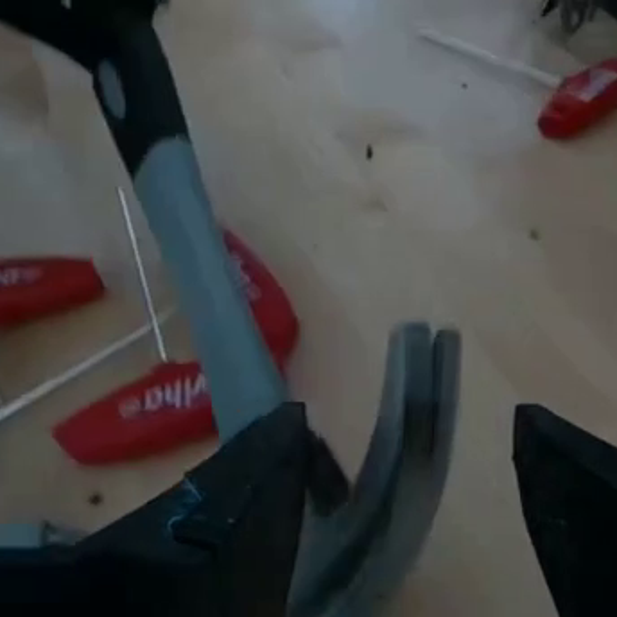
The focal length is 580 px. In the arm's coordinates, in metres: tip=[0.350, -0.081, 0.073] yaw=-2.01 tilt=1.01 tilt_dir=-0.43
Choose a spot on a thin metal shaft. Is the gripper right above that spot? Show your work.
Thin metal shaft: at (158, 338)
Going straight down, the gripper lands at: (392, 555)
Error right in the image ≈ -0.086 m
Error up in the image ≈ 0.079 m
Image right, in the arm's axes = (cos(yaw), sin(yaw)) = (cos(-2.01), sin(-2.01)) = (-0.425, -0.905)
Image up, in the arm's axes = (-sin(yaw), cos(yaw)) = (0.905, -0.425)
Move = error right * image right + error up * image up = -0.086 * (-0.425, -0.905) + 0.079 * (0.905, -0.425) = (0.108, 0.044) m
Target = tip + move = (0.350, -0.081) + (0.108, 0.044) = (0.458, -0.037) m
Length of the move = sqrt(0.108^2 + 0.044^2) = 0.117 m
Lined up (within 0.02 m)? 0.117 >= 0.02, so no
